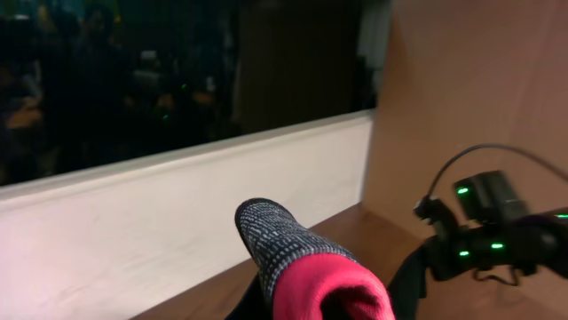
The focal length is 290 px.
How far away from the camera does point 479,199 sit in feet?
1.314

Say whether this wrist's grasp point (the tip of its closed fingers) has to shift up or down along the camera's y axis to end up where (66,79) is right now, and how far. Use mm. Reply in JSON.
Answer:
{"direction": "up", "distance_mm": 180}

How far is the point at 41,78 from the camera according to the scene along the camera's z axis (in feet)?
1.626

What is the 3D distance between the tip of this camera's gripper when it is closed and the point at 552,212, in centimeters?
41.4

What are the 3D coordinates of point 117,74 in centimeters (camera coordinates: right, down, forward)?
(-33.4, -17.0, 56.6)

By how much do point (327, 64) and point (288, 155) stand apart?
1.068 ft

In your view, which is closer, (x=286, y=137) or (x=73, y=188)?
(x=73, y=188)

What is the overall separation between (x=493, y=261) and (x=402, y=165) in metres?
0.683

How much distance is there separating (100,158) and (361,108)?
34.38 inches

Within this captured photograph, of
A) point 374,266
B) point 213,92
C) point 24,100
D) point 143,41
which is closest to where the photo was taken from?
point 24,100

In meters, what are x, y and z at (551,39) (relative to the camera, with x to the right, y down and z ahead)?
(0.635, -0.289, 0.684)

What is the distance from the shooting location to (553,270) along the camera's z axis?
326 millimetres

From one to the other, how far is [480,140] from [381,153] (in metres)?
0.340

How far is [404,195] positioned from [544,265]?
0.743 metres

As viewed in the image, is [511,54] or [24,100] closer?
[24,100]

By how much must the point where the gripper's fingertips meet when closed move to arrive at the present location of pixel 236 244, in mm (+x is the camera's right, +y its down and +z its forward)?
(-145, 213, 749)

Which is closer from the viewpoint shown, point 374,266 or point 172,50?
point 172,50

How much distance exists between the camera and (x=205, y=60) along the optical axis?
2.205 ft

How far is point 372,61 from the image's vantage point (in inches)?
41.97

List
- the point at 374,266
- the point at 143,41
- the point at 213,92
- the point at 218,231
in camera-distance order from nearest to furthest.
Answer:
1. the point at 143,41
2. the point at 213,92
3. the point at 218,231
4. the point at 374,266

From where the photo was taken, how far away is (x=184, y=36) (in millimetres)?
626

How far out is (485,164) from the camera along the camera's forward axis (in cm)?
84.0

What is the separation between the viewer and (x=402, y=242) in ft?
3.298

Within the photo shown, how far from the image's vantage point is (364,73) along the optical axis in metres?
1.065

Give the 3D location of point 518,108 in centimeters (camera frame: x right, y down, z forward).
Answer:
(61.5, -13.9, 75.4)

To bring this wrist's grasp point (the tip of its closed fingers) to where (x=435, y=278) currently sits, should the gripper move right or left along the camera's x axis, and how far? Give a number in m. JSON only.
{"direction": "right", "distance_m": 0.242}

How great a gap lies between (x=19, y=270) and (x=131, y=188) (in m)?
0.225
